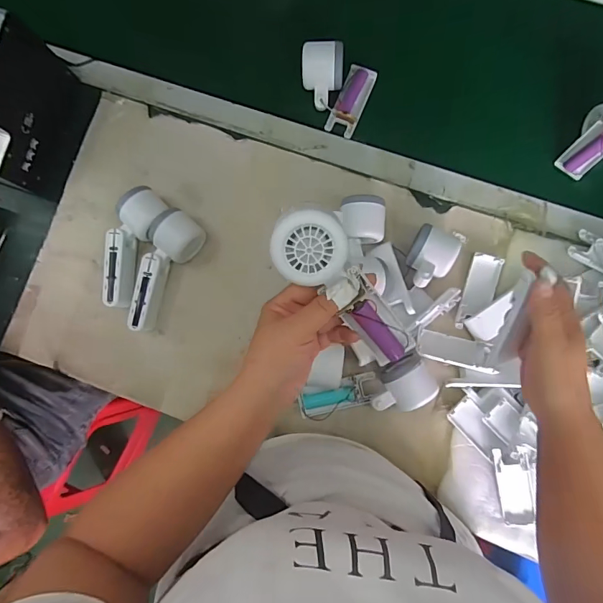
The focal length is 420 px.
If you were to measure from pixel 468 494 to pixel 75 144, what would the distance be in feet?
2.416

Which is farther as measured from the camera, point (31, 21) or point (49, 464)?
point (31, 21)

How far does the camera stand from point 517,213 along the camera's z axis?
22.28 inches

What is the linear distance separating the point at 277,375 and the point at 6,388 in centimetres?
62.2

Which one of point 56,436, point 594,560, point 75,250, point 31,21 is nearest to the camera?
point 594,560

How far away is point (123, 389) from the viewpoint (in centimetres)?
57.9

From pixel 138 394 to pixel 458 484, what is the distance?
17.28 inches

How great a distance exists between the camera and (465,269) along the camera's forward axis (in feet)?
1.860

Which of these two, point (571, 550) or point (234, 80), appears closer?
point (571, 550)

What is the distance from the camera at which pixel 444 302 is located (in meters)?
0.530

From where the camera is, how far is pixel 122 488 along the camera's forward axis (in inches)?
12.26

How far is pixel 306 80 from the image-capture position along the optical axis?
57.6 centimetres

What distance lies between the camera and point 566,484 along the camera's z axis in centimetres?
34.1

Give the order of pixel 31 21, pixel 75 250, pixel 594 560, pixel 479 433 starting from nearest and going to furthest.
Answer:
1. pixel 594 560
2. pixel 479 433
3. pixel 75 250
4. pixel 31 21

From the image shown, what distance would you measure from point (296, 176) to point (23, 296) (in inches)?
16.53

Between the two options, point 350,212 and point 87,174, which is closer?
point 350,212

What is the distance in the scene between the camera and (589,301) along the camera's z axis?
526 mm

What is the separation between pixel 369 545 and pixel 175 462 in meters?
0.154

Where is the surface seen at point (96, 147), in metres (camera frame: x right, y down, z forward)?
(-0.295, -0.222, 0.611)

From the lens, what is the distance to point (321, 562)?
21.8 centimetres

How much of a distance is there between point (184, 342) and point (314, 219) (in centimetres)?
36.2

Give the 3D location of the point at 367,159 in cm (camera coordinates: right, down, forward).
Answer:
(9.2, -19.9, 59.0)

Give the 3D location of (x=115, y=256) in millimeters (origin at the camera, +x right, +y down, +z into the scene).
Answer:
(-243, -59, 556)
